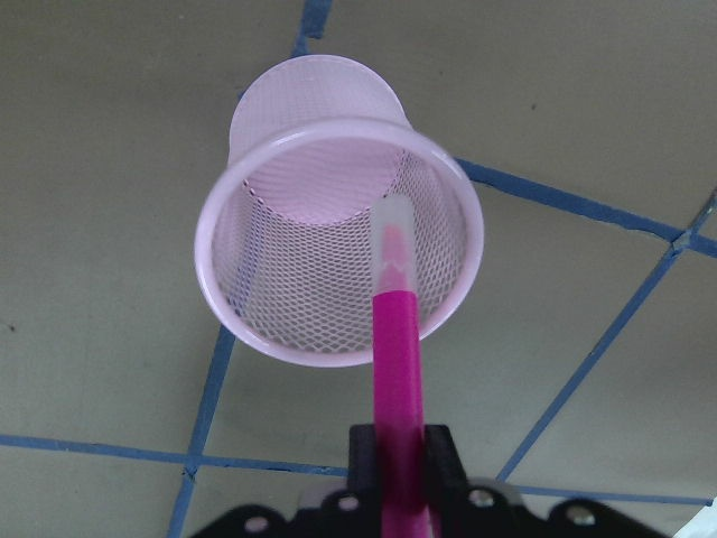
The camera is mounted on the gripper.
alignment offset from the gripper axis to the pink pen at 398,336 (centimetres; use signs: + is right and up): -0.1, 3.8
